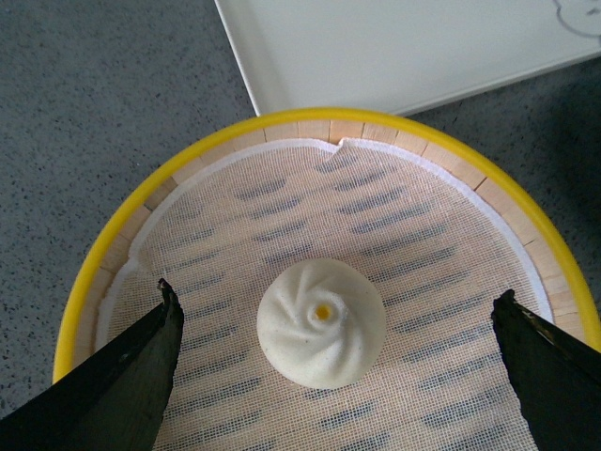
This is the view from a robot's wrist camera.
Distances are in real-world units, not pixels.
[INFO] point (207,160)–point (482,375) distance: 6.5 in
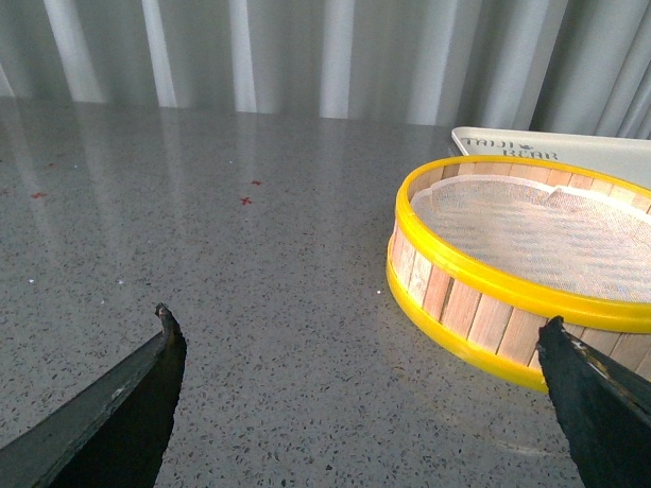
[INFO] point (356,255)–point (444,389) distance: 5.8 in
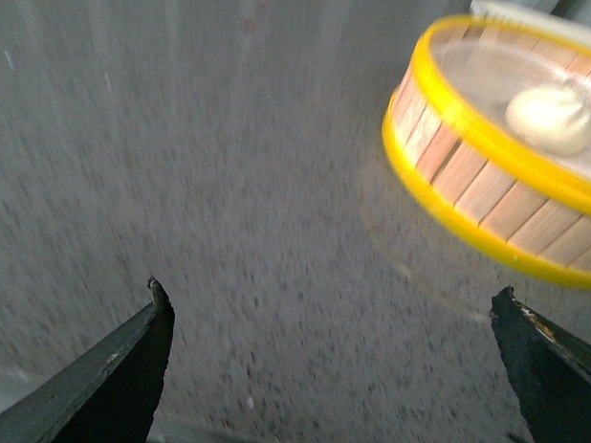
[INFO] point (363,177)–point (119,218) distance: 5.8 in
